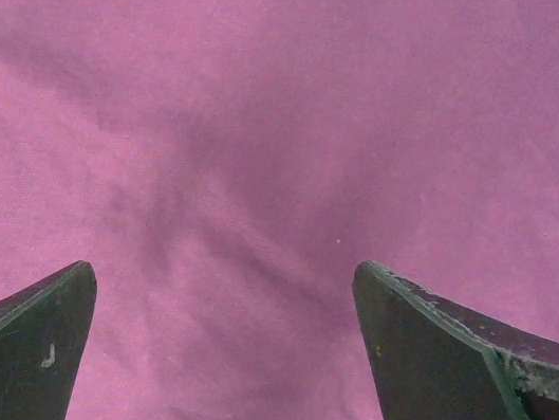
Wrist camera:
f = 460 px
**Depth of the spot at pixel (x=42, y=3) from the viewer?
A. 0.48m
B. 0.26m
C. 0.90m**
B

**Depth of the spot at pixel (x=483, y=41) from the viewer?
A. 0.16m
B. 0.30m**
B

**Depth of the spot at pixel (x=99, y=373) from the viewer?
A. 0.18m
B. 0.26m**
B

